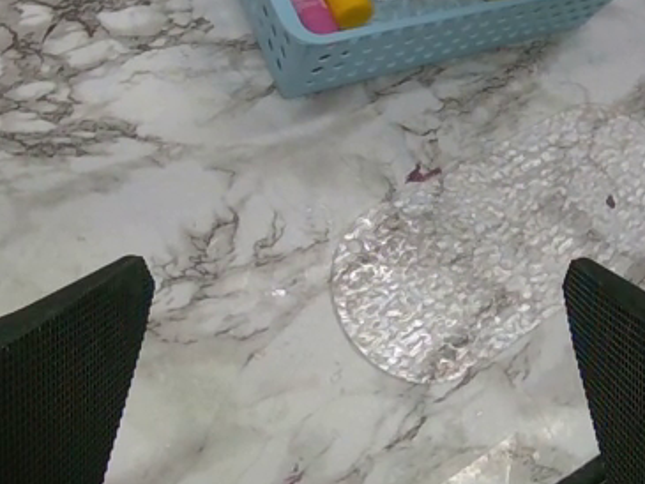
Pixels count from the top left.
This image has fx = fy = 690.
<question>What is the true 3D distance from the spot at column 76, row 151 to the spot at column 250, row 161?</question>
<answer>Approximately 3.9 in.</answer>
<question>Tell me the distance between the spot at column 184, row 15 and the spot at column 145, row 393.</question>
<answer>Approximately 9.3 in.</answer>
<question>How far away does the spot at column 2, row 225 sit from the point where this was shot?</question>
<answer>Approximately 15.2 in.</answer>
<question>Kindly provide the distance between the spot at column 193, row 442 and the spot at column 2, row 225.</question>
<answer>Approximately 6.1 in.</answer>
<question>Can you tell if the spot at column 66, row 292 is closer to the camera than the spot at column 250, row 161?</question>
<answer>Yes.</answer>
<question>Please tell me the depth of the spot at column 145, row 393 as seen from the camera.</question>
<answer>Approximately 14.9 in.</answer>
